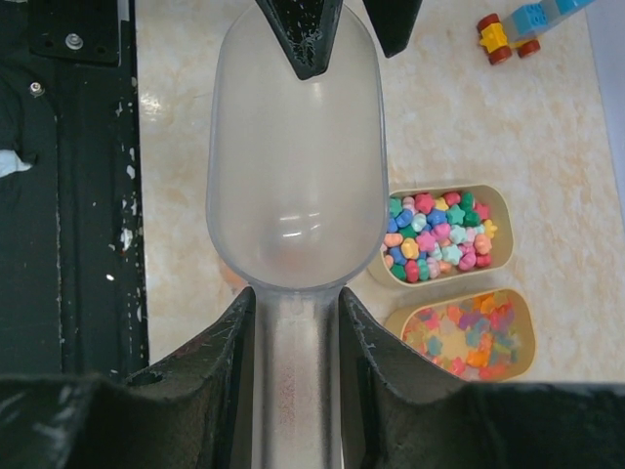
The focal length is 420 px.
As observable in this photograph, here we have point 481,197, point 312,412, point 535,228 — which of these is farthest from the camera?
point 535,228

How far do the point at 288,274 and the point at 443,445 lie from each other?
0.075 meters

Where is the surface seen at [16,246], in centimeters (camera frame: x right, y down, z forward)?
(-23.4, 1.0, 33.1)

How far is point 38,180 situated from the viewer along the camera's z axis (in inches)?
13.53

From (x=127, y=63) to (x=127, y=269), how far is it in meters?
0.191

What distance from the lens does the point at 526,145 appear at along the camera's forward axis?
0.598 metres

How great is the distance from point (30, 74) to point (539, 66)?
657 mm

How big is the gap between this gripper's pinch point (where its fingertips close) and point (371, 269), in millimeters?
311

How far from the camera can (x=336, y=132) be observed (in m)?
0.116

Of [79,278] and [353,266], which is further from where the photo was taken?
[79,278]

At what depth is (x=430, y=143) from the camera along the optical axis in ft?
1.726

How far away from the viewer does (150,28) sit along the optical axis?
1.333 ft

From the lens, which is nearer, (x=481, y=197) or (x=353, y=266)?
(x=353, y=266)

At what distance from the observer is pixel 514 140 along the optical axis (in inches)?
23.14

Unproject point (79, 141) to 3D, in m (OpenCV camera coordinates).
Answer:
(-0.201, -0.081, 0.363)

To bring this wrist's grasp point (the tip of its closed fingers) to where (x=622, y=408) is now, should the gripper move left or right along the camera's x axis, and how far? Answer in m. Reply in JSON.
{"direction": "right", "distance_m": 0.028}

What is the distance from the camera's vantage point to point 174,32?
415 mm

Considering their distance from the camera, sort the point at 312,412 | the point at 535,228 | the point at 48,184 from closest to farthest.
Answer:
the point at 312,412 → the point at 48,184 → the point at 535,228

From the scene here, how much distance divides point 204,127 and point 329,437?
359mm

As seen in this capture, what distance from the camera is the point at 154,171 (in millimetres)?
388

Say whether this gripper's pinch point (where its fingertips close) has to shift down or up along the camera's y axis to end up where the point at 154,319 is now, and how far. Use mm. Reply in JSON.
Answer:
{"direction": "down", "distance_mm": 54}

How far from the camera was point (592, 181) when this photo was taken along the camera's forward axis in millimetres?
647

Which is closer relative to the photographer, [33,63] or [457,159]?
[33,63]

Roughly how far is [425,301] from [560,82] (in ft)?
1.429

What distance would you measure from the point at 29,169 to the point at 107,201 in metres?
0.063

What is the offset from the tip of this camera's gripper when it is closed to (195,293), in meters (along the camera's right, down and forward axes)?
(-0.103, 0.033, 0.238)

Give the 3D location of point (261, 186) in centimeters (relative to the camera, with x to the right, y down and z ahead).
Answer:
(-1.4, -1.3, 11.2)
